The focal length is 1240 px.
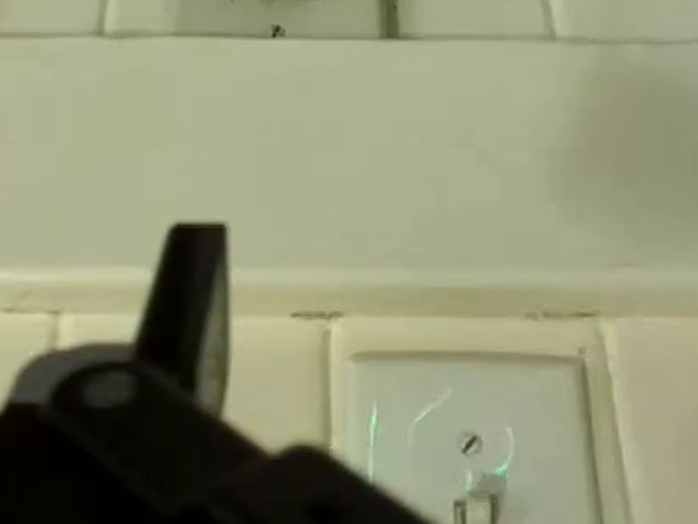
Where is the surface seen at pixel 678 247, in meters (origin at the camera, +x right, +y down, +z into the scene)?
(0.101, -0.005, 0.384)

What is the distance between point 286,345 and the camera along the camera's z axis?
0.38m

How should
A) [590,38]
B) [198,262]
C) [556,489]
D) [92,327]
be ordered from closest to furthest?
[198,262] → [556,489] → [92,327] → [590,38]

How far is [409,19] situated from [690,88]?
4.14 inches

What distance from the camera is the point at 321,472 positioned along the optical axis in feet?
0.32

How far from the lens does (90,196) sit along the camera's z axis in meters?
0.39

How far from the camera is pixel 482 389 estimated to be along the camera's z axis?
37.3cm

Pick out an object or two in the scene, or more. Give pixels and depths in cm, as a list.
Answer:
- switch [490, 414]: 36.8 cm

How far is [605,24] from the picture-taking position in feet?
1.50

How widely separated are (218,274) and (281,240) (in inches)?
9.25

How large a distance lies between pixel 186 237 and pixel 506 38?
323 millimetres

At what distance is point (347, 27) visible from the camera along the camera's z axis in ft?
1.46

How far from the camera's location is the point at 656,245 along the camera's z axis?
38.4cm

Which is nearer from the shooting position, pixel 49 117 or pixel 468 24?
pixel 49 117

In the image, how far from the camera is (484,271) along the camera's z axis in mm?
377

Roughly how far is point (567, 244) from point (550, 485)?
0.07 meters

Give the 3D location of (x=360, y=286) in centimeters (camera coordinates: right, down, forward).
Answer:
(0.3, 0.7, 37.6)

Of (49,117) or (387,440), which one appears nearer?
(387,440)
